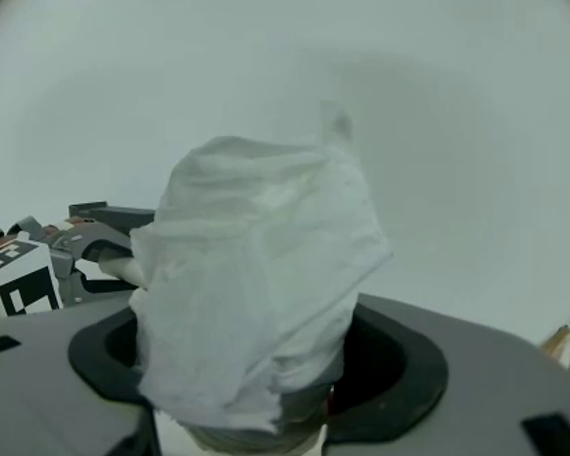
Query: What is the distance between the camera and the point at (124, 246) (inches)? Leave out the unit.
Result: 8.6
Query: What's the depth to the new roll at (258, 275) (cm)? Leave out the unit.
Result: 7.9
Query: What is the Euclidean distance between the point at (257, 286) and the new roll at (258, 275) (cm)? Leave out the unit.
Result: 0.4
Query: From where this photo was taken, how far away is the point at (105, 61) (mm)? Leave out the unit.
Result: 256
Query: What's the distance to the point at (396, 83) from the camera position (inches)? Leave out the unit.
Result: 11.5
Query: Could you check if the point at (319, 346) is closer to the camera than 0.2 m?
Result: yes
